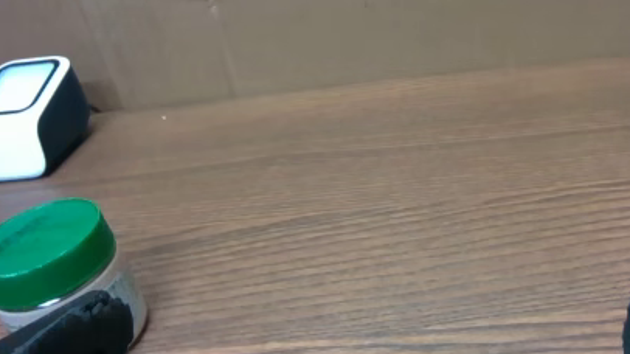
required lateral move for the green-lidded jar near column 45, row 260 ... Left.
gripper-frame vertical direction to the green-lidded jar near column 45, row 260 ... Down.
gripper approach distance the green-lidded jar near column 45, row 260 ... 135 millimeters.
